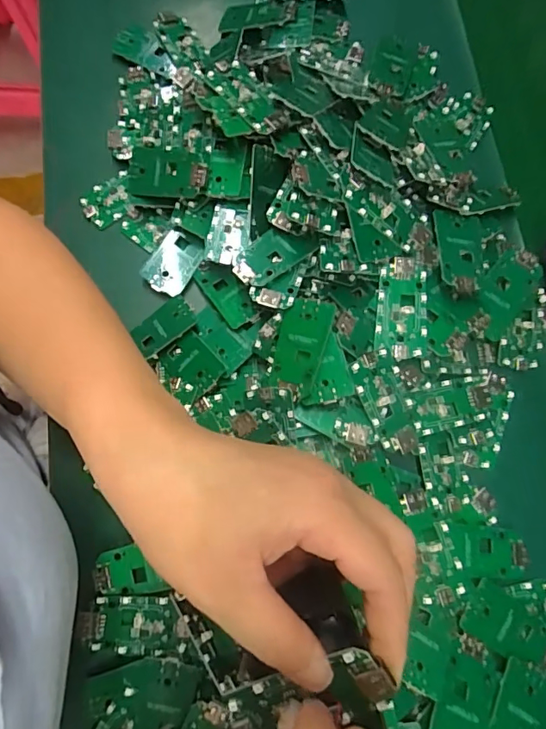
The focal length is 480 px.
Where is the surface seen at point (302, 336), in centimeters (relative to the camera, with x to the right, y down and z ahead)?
(1.8, -1.7, 29.5)

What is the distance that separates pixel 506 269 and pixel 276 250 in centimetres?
15.9

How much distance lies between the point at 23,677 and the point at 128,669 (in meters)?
0.116

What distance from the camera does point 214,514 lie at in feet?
0.504

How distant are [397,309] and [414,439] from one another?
8.2cm

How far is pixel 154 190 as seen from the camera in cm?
33.4

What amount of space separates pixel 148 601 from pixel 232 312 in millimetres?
185

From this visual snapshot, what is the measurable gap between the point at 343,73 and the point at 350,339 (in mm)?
219

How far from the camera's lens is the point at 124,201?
0.351m

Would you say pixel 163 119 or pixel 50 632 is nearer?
pixel 50 632

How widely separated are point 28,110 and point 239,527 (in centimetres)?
123.2

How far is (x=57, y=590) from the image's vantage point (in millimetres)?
189

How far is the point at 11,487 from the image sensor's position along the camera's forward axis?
198mm

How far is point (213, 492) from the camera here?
0.510ft

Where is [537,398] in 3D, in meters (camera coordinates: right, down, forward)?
(0.186, 0.024, 0.337)

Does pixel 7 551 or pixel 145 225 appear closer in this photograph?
pixel 7 551

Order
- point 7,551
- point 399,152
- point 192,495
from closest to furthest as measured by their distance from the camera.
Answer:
point 192,495, point 7,551, point 399,152

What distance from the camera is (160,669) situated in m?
0.266

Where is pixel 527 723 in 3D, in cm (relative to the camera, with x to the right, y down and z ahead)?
(14.1, 19.9, 26.6)

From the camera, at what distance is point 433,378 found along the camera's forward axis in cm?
30.6

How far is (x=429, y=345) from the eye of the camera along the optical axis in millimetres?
299

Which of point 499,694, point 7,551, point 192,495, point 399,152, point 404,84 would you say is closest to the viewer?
point 192,495
